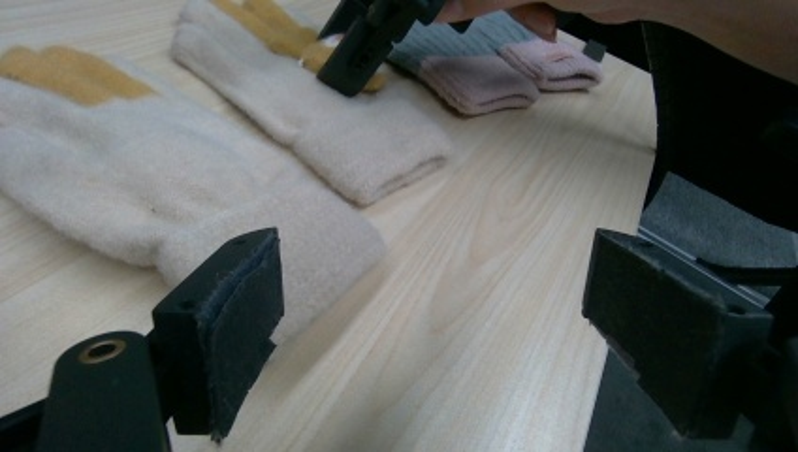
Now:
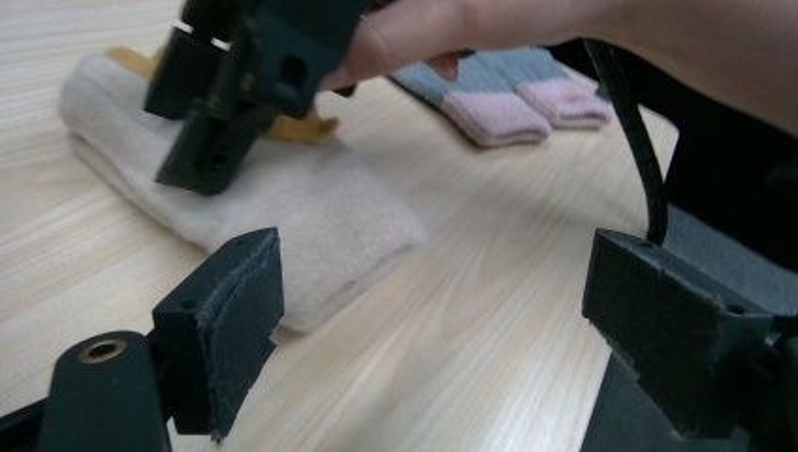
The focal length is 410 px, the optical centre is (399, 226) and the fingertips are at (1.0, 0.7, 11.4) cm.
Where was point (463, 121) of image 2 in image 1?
[443, 89]
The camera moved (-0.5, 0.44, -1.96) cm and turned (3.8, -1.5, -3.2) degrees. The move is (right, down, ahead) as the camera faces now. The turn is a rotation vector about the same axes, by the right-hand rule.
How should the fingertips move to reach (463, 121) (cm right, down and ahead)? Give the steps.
Same point in image 1: (443, 89)
Lens distortion: small
Corrected for the turn = (443, 89) rotated by (-3.8, 1.5, 3.2) degrees = (460, 121)
Disparity in x = 460 − 463 = -3 px, too small to triangulate
Depth ≈ 28.8 cm
Right of the camera = (x − centre x) × depth / focal length = (463 − 399) × 28.8 / 410 = 4.5 cm
Down from the camera = (y − centre y) × depth / focal length = (121 − 226) × 28.8 / 410 = -7.4 cm
From the fingertips = (right, down, depth) − fingertips = (4.5, -7.4, 28.8) − (1.0, 0.7, 11.4) = (3.5, -8.1, 17.4) cm
Would closing now pinch that exact spot? no
